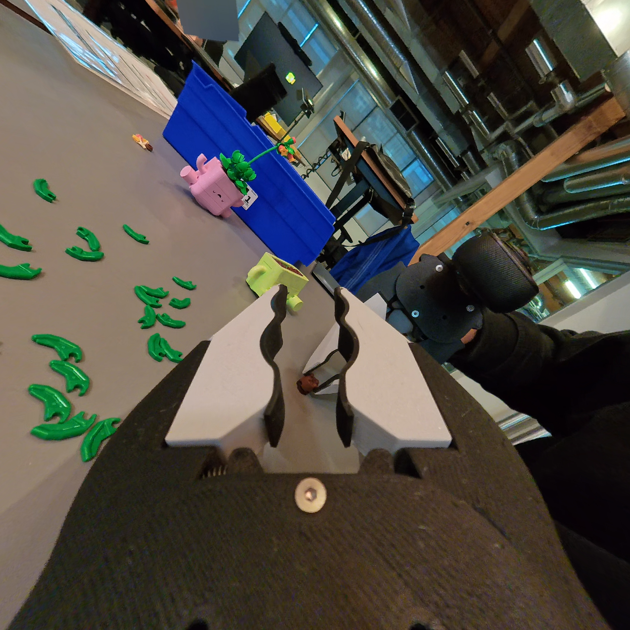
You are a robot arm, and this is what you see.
Is the pink lego pot at x=213, y=187 farther from the camera than the blue bin at x=274, y=200?
Answer: No.
Any idea how far the blue bin at x=274, y=200 is from the pink lego pot at x=213, y=187?
Answer: From the blue bin at x=274, y=200 to the pink lego pot at x=213, y=187 it is 0.11 m.
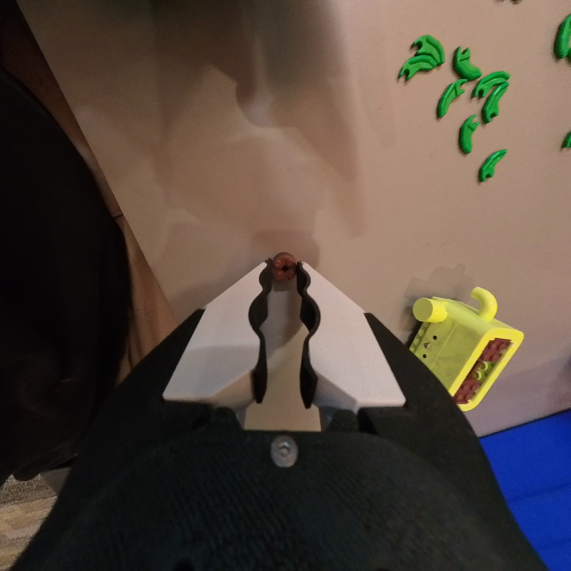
Is pixel x=280, y=43 farther from the camera than pixel x=213, y=561?
Answer: Yes.
Any idea how far the tabletop at x=216, y=124 is from pixel x=213, y=561?
Answer: From the tabletop at x=216, y=124 to pixel x=213, y=561 it is 0.17 m.
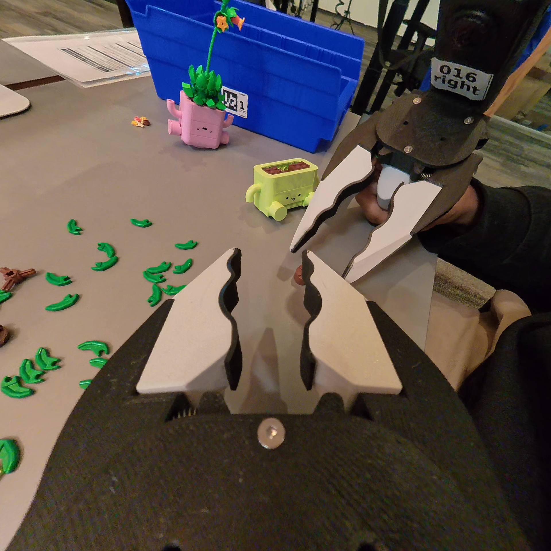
Is the green plant at x=204, y=89 farther from the camera than pixel x=168, y=365?
Answer: Yes.
Any idea how far pixel x=508, y=471 is from the green plant at x=204, y=89?
Answer: From pixel x=508, y=471 to the green plant at x=204, y=89 it is 0.40 m.
